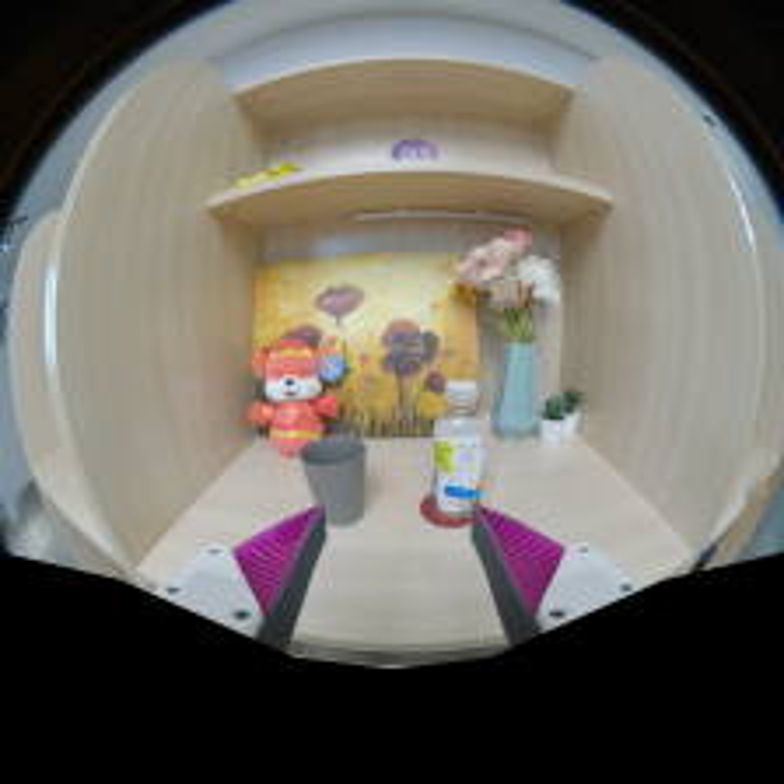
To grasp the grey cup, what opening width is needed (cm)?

Approx. 6.4 centimeters

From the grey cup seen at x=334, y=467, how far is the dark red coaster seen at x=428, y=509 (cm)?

Approx. 15.7 centimeters

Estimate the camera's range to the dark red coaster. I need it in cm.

Approx. 40.7 centimeters

